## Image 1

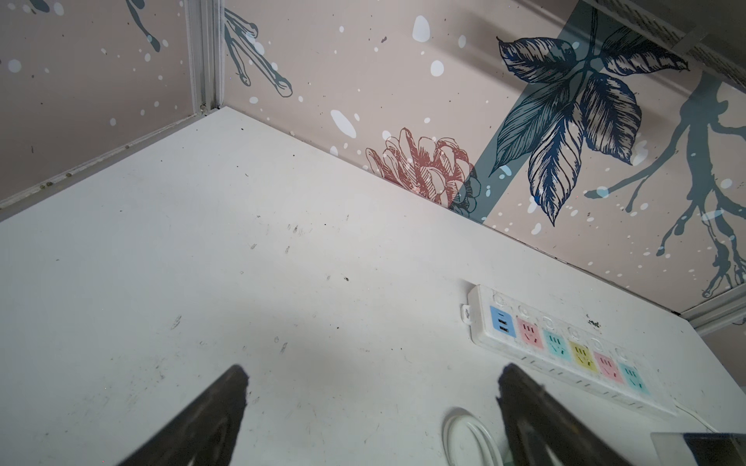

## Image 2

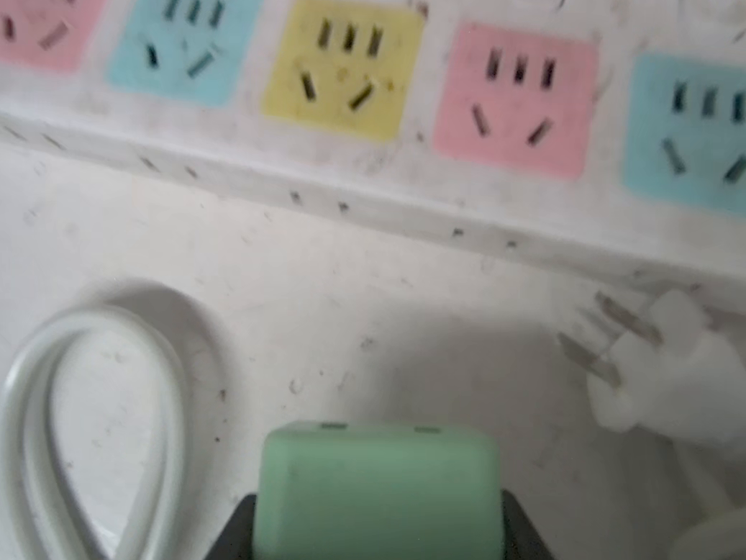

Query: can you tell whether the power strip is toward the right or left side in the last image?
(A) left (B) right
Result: B
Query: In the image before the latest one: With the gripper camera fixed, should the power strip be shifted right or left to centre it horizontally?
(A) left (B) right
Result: A
